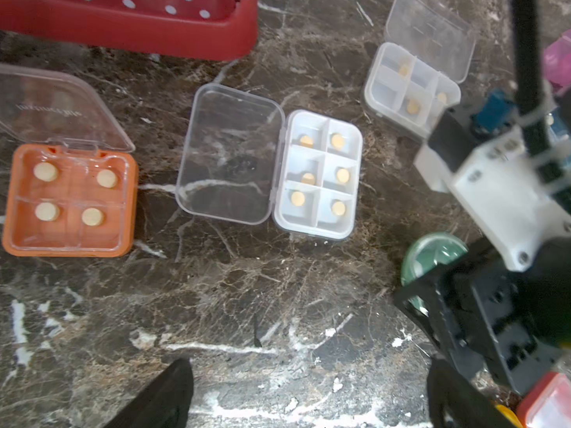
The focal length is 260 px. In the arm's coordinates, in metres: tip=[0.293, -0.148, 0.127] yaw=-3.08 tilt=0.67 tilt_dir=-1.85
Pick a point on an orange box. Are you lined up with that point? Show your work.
Orange box: at (71, 202)
Spot straight below the gripper: (270, 318)
Offset right in the image ≈ -0.133 m
Offset up in the image ≈ 0.076 m
Image right, in the arm's axes = (cos(yaw), sin(yaw)) = (cos(-3.08), sin(-3.08)) = (-0.998, -0.062)
Image up, in the arm's axes = (-sin(yaw), cos(yaw)) = (0.062, -0.998)
Move = offset right × image right + offset up × image up = -0.133 × (-0.998, -0.062) + 0.076 × (0.062, -0.998) = (0.137, -0.068) m
New position = tip + move = (0.293, -0.148) + (0.137, -0.068) = (0.430, -0.216) m
Distance to move = √(0.137² + (-0.068)²) = 0.153 m
Lined up (within 0.02 m)? 0.153 ≥ 0.02, so no
